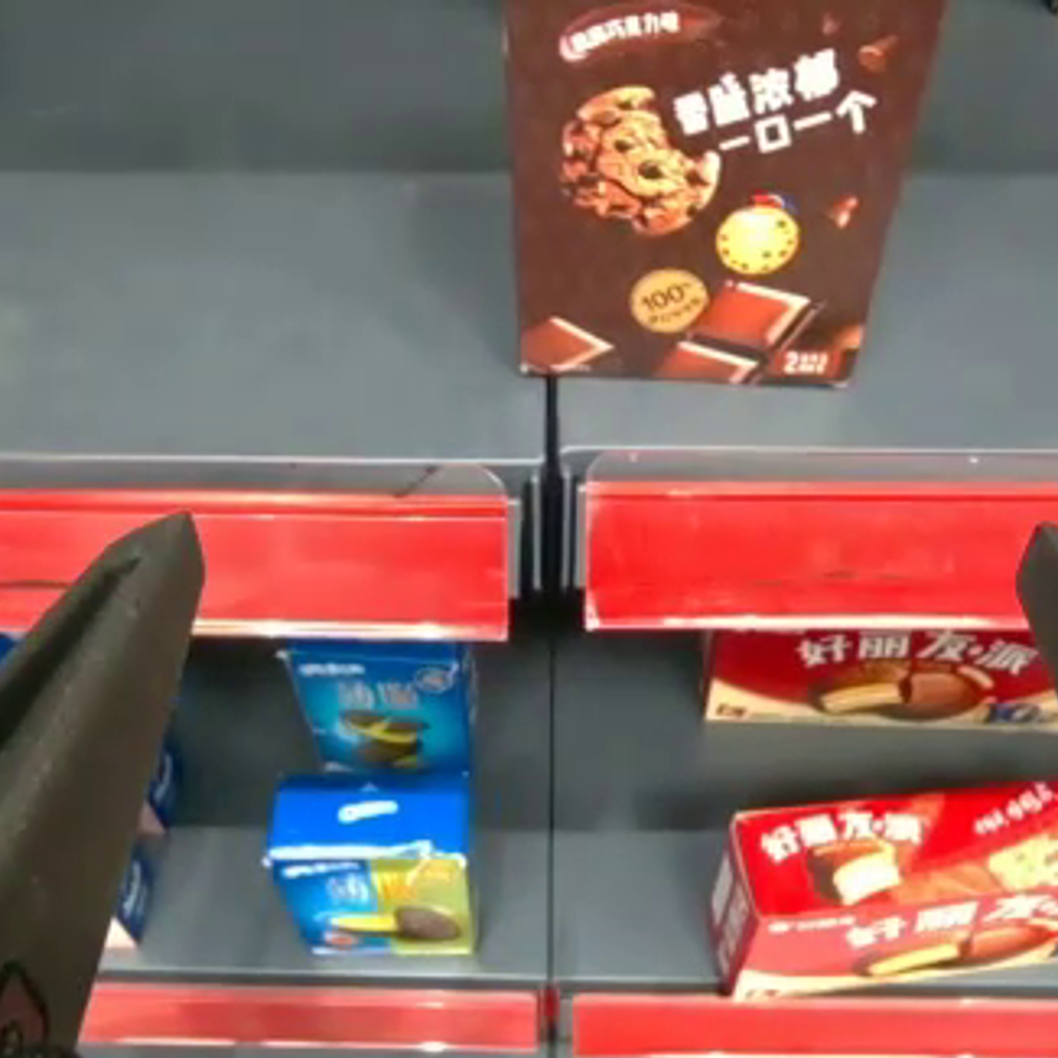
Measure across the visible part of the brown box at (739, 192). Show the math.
Real size ≈ 9.1 cm
Edge pixels: (515, 192), (896, 192)
Apparent size = 896 - 515 = 381 px
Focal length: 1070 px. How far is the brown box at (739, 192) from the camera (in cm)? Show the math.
Distance from the camera = focal length · real size / apparent size = 1070 · 9.1 / 381 = 25.6 cm
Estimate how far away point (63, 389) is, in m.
0.301
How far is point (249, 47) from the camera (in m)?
0.422
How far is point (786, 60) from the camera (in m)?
0.236
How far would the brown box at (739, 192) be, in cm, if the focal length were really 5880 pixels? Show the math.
Distance from the camera = focal length · real size / apparent size = 5880 · 9.1 / 381 = 140.4 cm
